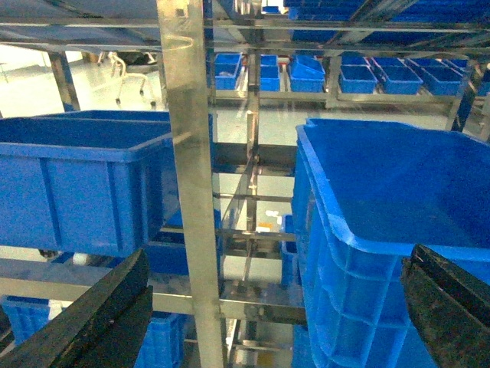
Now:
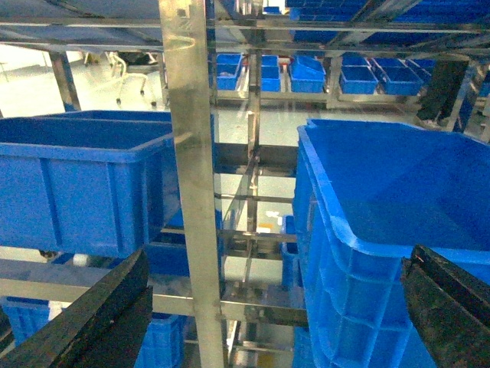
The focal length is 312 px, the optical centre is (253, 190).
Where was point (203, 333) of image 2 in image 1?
[202, 332]
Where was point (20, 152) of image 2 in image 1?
[19, 151]
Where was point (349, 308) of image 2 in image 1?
[347, 306]
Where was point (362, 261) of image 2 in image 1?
[360, 258]
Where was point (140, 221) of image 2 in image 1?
[139, 220]
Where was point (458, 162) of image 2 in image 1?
[456, 160]
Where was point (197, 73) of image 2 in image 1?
[196, 72]
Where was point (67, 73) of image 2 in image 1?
[67, 74]
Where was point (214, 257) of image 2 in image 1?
[213, 255]
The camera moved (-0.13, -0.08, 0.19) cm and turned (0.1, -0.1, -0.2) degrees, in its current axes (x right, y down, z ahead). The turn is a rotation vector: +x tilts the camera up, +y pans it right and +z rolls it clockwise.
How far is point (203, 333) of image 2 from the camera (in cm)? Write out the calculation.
Same point in image 1: (202, 332)
Lens distortion: small
With the camera's turn undone = (202, 332) rotated by (-0.1, 0.1, 0.2) degrees = (202, 332)
Disparity in x = 202 − 203 = -1 px, too small to triangulate
Estimated depth ≈ 45.4 cm
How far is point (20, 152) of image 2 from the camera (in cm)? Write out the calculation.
Same point in image 1: (19, 151)
Lens distortion: small
With the camera's turn undone = (19, 151) rotated by (-0.1, 0.1, 0.2) degrees = (20, 151)
Disparity in y = 151 − 152 = -1 px, too small to triangulate
Estimated depth ≈ 42.7 cm
